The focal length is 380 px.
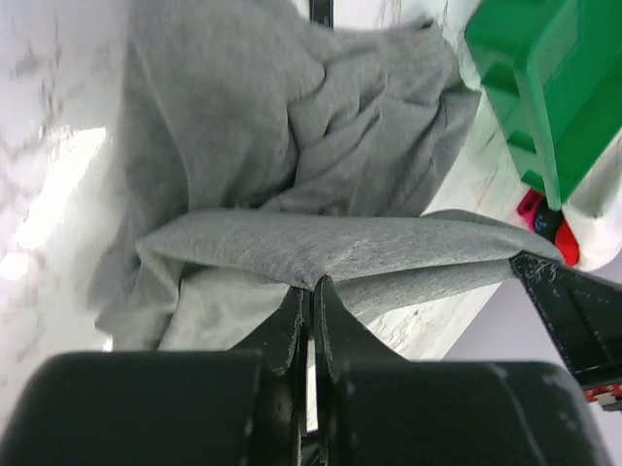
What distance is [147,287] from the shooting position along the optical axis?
204 millimetres

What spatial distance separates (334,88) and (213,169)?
0.086m

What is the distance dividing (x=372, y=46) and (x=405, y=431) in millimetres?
243

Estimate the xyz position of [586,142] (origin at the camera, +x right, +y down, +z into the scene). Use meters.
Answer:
(0.374, -0.128, 0.520)

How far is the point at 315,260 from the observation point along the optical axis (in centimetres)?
14.7

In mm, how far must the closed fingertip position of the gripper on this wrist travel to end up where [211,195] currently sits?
88

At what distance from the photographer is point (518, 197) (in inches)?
23.14

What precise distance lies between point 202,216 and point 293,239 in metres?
0.055

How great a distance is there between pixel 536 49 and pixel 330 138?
144mm

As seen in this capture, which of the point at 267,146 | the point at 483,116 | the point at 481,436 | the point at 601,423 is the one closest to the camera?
the point at 481,436

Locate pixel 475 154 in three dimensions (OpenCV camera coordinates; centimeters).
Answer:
(17.3, -8.7, 41.0)

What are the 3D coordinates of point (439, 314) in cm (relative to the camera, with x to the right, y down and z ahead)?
(21.2, 13.6, 65.2)

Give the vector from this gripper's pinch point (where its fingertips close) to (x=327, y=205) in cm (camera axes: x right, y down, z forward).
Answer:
(0.9, -3.9, 11.3)

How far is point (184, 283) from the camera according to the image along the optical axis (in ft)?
0.700

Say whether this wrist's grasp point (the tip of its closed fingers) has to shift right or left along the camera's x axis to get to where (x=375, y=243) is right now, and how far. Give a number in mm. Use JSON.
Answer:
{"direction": "right", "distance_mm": 28}

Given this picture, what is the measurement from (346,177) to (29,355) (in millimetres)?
211

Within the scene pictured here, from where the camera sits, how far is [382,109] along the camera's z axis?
10.31 inches

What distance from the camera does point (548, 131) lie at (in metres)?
0.329

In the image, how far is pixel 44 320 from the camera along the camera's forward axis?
194mm

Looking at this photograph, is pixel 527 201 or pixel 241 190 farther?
pixel 527 201

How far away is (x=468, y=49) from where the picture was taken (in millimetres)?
298

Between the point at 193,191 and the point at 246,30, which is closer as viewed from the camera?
the point at 246,30

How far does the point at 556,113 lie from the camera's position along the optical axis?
492 millimetres

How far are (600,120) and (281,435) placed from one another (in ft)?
2.088

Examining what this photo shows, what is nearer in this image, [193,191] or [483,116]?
[193,191]

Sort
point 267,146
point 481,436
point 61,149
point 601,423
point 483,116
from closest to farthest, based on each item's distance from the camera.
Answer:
point 481,436
point 61,149
point 267,146
point 483,116
point 601,423

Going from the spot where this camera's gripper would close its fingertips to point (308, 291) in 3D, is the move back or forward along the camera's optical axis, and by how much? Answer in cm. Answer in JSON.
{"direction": "back", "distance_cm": 2.9}
